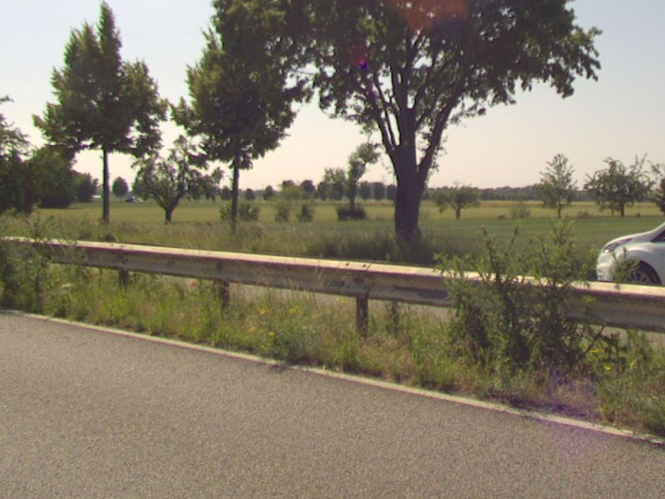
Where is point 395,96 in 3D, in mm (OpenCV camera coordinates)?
(1774, -4124, 24026)

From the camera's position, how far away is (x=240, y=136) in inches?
1265

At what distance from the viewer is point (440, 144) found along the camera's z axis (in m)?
25.8

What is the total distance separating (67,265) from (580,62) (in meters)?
21.0

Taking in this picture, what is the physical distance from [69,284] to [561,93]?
63.5ft

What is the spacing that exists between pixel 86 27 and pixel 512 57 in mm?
25077

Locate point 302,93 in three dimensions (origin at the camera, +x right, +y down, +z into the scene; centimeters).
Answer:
(-94, -483, 2758)

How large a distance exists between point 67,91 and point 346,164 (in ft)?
126

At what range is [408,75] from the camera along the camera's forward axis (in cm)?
2507

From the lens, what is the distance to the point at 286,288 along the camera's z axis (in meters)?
8.51

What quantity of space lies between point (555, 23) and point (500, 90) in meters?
3.64

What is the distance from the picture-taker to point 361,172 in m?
74.5

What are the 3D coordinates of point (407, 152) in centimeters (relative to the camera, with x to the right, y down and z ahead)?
(212, -265, 2440)

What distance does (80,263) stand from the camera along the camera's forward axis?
1118cm

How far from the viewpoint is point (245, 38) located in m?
22.3

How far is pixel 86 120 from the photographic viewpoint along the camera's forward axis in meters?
38.6

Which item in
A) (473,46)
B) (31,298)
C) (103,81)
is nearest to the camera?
(31,298)

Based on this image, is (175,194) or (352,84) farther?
(175,194)

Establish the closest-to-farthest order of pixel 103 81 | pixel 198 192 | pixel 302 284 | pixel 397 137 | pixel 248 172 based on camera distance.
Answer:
pixel 302 284 → pixel 397 137 → pixel 248 172 → pixel 103 81 → pixel 198 192

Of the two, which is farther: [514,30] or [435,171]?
[435,171]

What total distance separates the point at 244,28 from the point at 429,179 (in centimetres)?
684

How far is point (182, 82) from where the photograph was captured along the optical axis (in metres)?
33.7

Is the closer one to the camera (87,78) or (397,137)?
(397,137)
